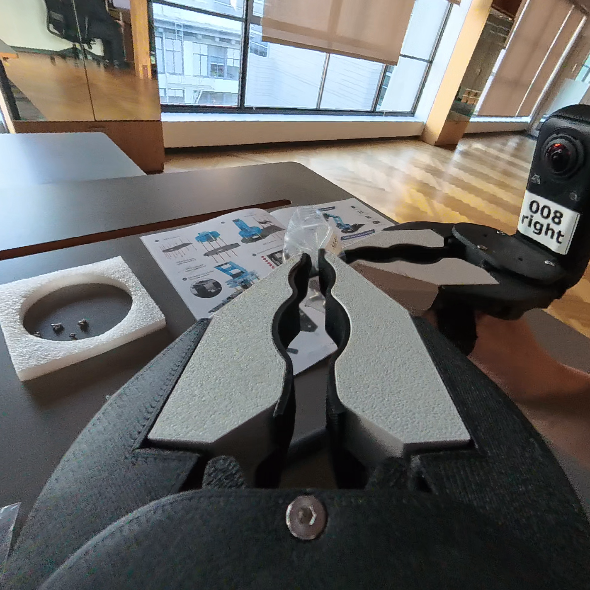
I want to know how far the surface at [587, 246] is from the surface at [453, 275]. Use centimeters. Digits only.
9.7
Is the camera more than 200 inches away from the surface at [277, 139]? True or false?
False.
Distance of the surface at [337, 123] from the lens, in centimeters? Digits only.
444.9
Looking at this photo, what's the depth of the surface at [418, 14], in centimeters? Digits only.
451.0
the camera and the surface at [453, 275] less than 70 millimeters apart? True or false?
False.
